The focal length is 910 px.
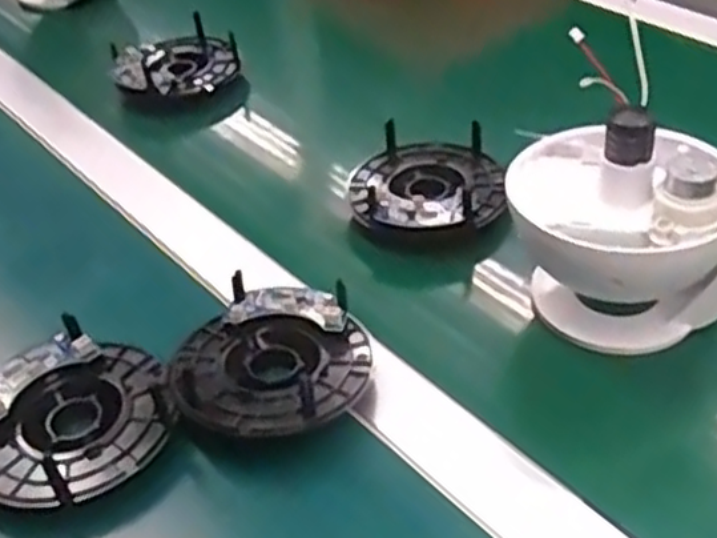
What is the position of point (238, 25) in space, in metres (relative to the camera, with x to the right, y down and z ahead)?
(-0.176, -0.357, 1.340)

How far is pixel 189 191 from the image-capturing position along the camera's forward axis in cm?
72.1

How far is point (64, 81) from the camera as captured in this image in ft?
3.174

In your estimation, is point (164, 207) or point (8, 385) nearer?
point (8, 385)

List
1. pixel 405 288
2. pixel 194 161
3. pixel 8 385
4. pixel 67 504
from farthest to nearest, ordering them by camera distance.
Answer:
pixel 194 161, pixel 405 288, pixel 8 385, pixel 67 504

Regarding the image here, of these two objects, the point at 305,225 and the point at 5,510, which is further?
the point at 305,225

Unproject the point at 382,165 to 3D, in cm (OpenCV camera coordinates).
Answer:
(1.6, -6.8, 59.8)

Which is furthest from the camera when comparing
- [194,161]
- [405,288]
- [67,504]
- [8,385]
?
[194,161]

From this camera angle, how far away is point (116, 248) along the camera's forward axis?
24.15 inches

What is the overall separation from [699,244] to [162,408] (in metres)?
0.266

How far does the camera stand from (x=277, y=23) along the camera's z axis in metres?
1.335

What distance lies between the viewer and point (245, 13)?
1.328 m

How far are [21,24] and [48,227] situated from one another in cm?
35.7

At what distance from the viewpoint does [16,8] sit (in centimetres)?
88.1

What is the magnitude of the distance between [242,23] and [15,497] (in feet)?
3.390

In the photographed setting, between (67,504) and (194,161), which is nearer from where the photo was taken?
(67,504)

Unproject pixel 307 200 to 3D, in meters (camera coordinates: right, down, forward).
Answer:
(-0.035, -0.047, 0.622)

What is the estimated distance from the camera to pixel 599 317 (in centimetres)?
51.5

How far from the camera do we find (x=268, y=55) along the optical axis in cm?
137.4

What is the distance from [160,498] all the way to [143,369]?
0.069m

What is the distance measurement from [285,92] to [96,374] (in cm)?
97.8

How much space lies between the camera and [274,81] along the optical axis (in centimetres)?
139.4

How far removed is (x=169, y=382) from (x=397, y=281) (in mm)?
182
